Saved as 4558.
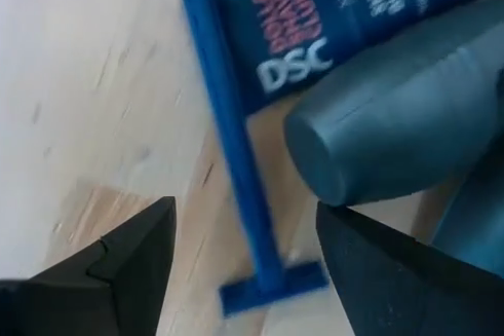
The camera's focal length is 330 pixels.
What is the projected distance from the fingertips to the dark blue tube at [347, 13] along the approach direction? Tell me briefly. Roughly 1.4 centimetres ahead of the tips.
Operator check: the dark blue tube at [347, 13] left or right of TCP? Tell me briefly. Right, I think.
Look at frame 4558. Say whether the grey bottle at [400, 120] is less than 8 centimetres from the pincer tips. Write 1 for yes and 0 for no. 1
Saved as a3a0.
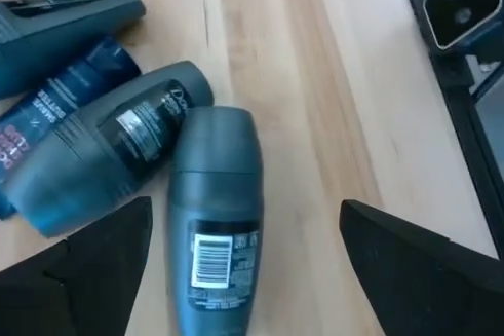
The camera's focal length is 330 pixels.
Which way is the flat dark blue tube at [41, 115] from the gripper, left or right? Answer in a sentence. The answer is left.
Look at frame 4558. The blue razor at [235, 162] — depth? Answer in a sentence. Its depth is about 10.9 centimetres.
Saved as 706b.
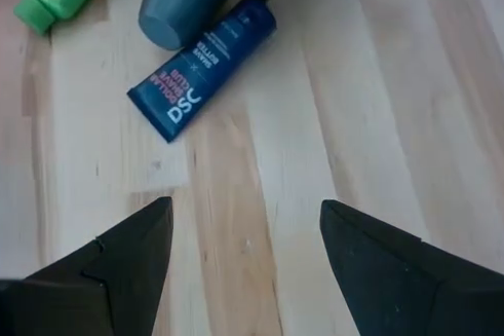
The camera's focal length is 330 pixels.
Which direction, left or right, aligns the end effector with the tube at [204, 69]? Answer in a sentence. Pretty sure it's left.
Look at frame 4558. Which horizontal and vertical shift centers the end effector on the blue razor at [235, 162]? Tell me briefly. 0.4 centimetres left and 1.6 centimetres up, then it's aligned.
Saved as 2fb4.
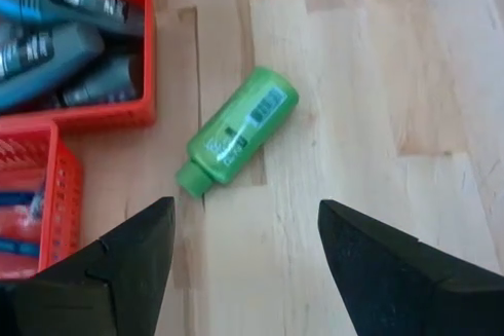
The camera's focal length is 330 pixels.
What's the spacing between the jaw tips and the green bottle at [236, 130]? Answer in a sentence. I'd put it at 11.0 centimetres.
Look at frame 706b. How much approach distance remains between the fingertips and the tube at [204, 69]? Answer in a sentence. I'd say 11.9 centimetres.
